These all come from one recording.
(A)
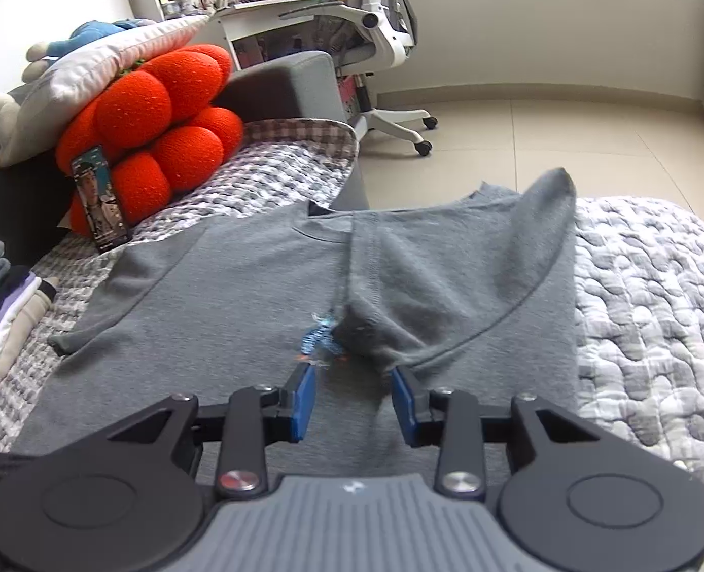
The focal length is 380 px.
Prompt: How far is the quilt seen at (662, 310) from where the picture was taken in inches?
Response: 6.7 inches, roughly.

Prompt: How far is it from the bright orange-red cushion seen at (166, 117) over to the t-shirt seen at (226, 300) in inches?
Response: About 15.7 inches.

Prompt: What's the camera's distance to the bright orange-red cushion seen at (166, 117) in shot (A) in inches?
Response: Looks like 19.5 inches.

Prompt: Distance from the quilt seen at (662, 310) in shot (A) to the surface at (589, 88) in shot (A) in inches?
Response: approx 80.3 inches

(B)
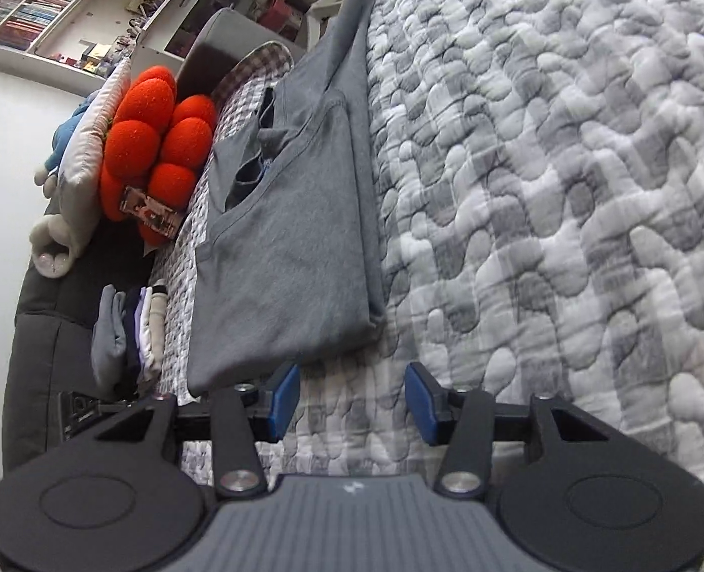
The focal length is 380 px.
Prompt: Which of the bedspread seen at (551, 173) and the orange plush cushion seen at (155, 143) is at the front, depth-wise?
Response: The bedspread is closer to the camera.

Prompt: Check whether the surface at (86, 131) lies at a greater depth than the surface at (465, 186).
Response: Yes.

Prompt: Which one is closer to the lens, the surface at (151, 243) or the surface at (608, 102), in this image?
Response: the surface at (608, 102)

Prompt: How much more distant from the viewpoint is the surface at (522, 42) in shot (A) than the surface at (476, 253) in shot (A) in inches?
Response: 50.2 inches behind.

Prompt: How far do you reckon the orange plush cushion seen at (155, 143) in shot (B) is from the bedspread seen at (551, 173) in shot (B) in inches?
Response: About 30.4 inches, straight-line.

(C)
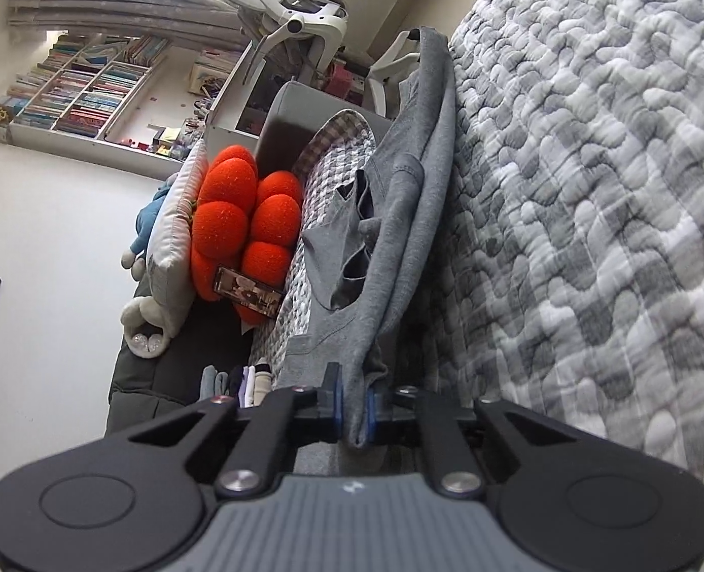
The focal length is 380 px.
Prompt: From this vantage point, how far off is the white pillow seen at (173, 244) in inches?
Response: Around 29.4 inches.

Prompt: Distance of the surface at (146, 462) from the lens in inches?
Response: Close to 2.2 inches.

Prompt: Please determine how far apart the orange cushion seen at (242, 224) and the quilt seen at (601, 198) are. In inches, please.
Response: Around 28.5 inches.

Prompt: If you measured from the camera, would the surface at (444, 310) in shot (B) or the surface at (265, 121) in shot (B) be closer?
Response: The surface at (444, 310) in shot (B) is closer to the camera.

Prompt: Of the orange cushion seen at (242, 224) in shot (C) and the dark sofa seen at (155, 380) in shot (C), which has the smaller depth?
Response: The orange cushion is the nearer one.

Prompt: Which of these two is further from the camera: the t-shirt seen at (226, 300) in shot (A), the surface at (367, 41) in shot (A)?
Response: That's the surface at (367, 41) in shot (A).

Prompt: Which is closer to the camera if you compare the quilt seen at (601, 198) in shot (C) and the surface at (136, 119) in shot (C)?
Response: The quilt seen at (601, 198) in shot (C) is nearer.

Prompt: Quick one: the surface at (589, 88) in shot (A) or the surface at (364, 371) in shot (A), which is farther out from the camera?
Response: Probably the surface at (589, 88) in shot (A).

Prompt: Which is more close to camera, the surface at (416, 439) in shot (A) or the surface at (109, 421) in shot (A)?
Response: the surface at (416, 439) in shot (A)

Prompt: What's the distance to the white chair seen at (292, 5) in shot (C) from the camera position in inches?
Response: I'd say 45.8 inches.

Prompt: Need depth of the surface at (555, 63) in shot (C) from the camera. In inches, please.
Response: Maybe 6.9 inches.

